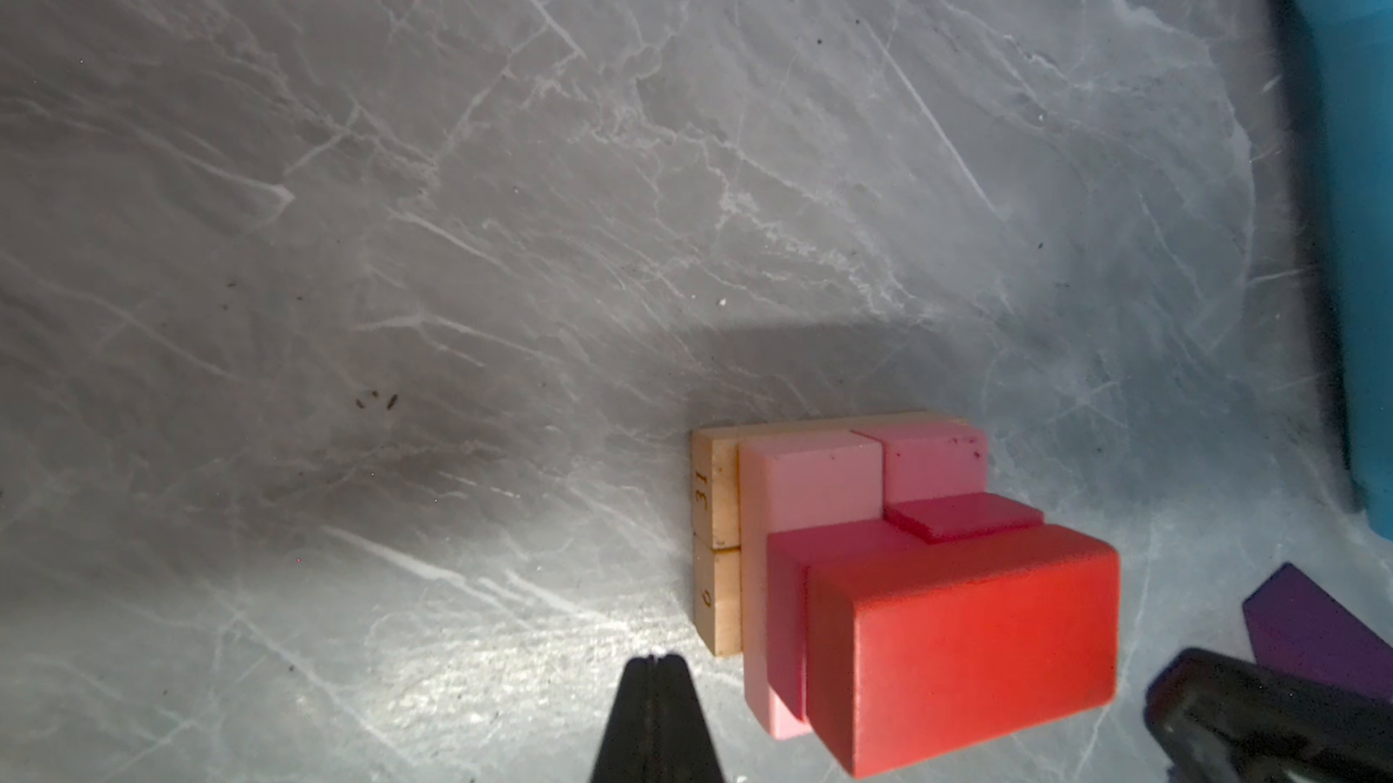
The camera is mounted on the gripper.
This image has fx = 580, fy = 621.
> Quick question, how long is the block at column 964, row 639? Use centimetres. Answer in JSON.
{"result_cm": 6.2}
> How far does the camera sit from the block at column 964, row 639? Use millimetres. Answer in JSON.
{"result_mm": 103}
